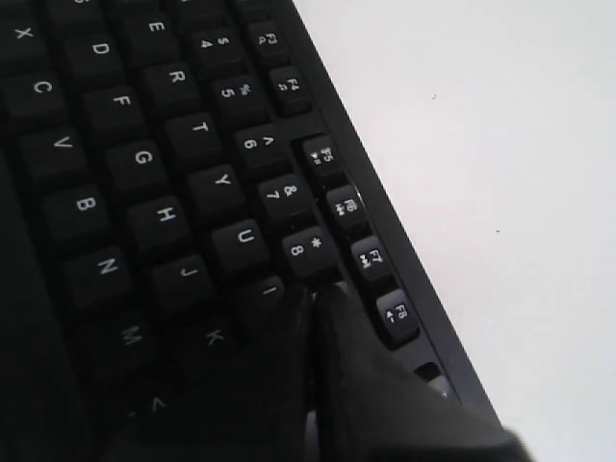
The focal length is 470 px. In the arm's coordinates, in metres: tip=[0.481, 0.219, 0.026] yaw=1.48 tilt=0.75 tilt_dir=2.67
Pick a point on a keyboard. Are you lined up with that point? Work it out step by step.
Keyboard: pixel (187, 173)
Where the gripper would land if lowered straight down: (289, 348)
Gap right in the image ~ -0.034 m
Gap up in the image ~ 0.050 m
Image right, in the arm's axes = (cos(yaw), sin(yaw)) = (cos(1.48), sin(1.48)) = (0.091, 0.996)
Image up, in the arm's axes = (-sin(yaw), cos(yaw)) = (-0.996, 0.091)
Move = gap right * image right + gap up * image up = -0.034 * (0.091, 0.996) + 0.050 * (-0.996, 0.091) = (-0.053, -0.029) m
Target = tip + move = (0.481, 0.219) + (-0.053, -0.029) = (0.428, 0.190) m
Length of the move = sqrt((-0.053)**2 + (-0.029)**2) = 0.060 m
Lined up (within 0.02 m)? 0.060 >= 0.02, so no
